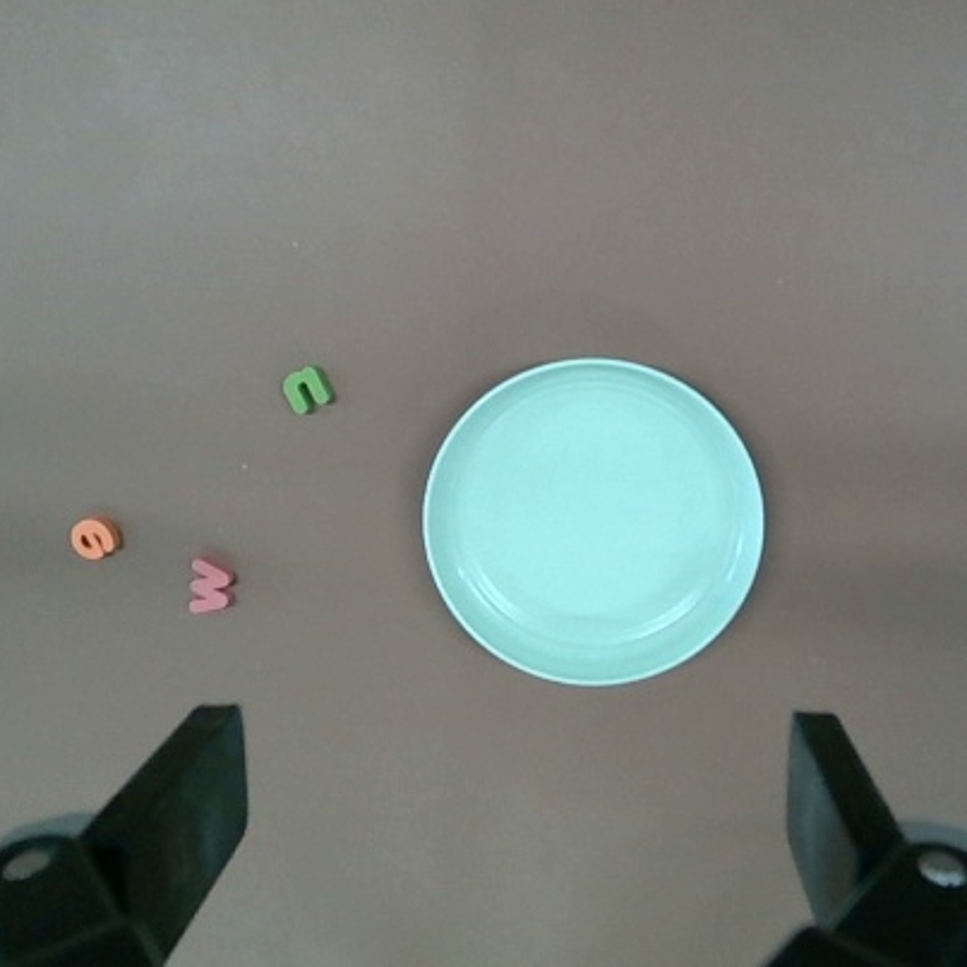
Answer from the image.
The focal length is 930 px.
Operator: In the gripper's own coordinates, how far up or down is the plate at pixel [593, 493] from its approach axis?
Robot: down 4.5 centimeters
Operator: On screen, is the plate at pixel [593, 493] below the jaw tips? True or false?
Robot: false
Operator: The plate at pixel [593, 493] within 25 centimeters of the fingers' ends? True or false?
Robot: false
